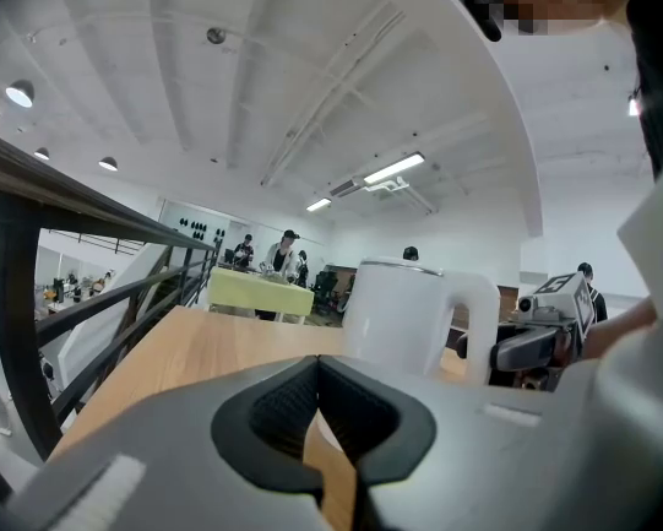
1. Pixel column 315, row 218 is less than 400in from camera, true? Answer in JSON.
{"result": true}
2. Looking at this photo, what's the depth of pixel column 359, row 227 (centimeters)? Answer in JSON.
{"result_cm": 581.5}
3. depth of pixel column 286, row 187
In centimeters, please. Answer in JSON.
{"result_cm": 582.9}
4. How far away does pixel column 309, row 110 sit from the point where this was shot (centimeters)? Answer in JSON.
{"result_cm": 254.7}
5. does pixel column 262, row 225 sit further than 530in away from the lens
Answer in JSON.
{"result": false}
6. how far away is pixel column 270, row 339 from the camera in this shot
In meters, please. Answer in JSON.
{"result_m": 0.569}
